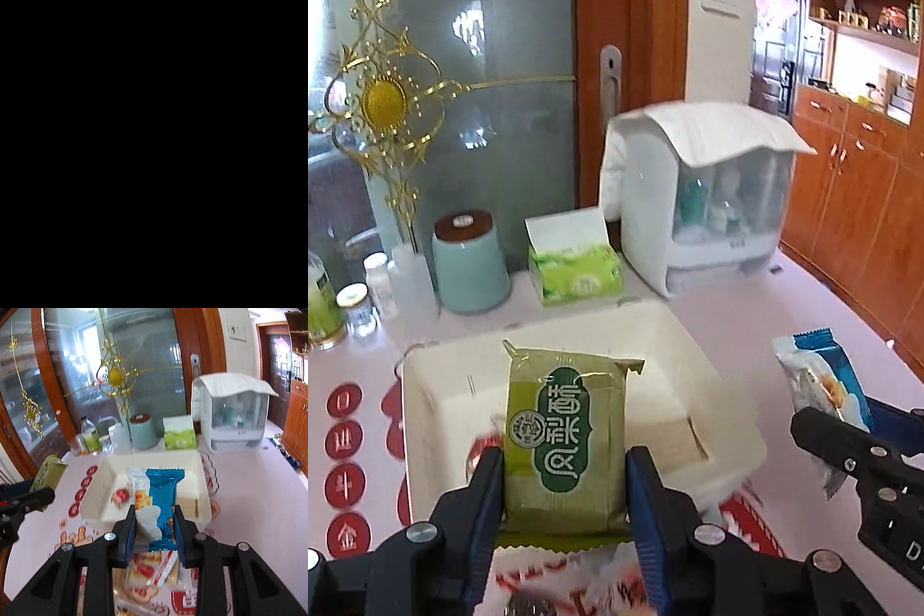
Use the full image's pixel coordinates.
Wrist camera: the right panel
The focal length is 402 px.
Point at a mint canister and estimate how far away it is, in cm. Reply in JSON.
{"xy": [471, 265], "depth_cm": 54.9}
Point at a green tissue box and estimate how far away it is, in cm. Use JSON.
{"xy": [575, 268], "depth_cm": 58.6}
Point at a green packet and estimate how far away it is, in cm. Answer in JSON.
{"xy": [565, 445], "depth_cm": 11.5}
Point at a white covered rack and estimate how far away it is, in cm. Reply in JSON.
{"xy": [699, 203], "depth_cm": 51.7}
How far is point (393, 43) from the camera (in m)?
0.390
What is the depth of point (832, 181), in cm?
156.6
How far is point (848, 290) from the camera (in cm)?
170.0
